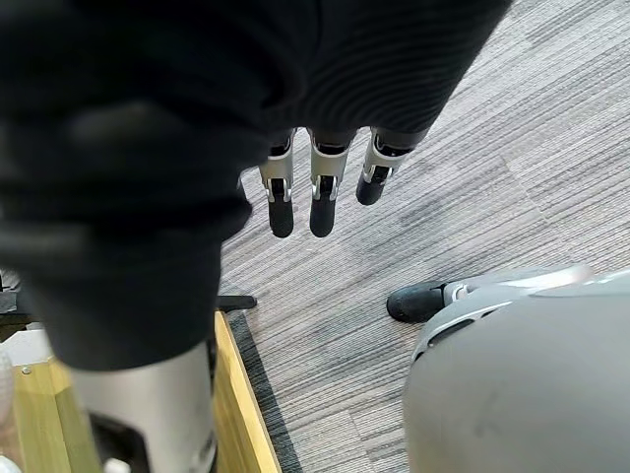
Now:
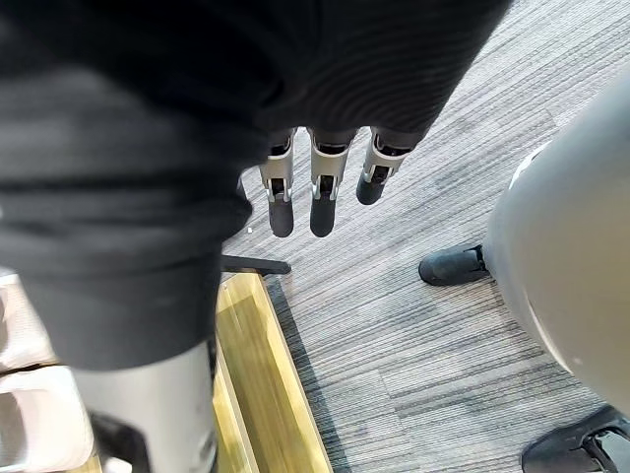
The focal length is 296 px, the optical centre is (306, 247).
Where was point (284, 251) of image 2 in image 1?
[250, 284]
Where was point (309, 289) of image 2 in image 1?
[276, 324]
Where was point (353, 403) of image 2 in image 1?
[323, 447]
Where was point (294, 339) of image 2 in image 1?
[260, 378]
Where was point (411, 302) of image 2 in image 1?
[380, 338]
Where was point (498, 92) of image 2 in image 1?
[456, 137]
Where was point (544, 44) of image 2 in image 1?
[497, 95]
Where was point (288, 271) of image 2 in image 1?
[254, 305]
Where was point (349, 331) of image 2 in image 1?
[319, 369]
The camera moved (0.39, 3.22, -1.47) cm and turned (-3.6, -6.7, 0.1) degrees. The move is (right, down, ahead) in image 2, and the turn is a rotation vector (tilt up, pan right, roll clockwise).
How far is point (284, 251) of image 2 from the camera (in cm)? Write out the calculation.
In image 1: (250, 284)
Lens distortion: small
Without the rotation = (250, 284) rotated by (3.6, 6.7, -0.1) degrees = (286, 265)
Parallax in y = 265 - 251 = 14 px
Pixels from centre = 265 - 247 = 18 px
Depth = (focal length · move down - pixels from centre · move ahead) / parallax = (296 · 3.22 - 18 · (-1.47)) / 14 = (953.12 - (-26.46)) / 14 = 979.58 / 14 = 70.0 cm
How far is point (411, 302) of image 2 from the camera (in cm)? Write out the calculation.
In image 1: (380, 338)
Lens distortion: small
Without the rotation = (380, 338) rotated by (3.6, 6.7, -0.1) degrees = (417, 321)
Parallax in y = 321 - 302 = 19 px
Pixels from centre = 321 - 247 = 74 px
Depth = (focal length · move down - pixels from centre · move ahead) / parallax = (296 · 3.22 - 74 · (-1.47)) / 19 = (953.12 - (-108.78)) / 19 = 1061.9 / 19 = 55.9 cm
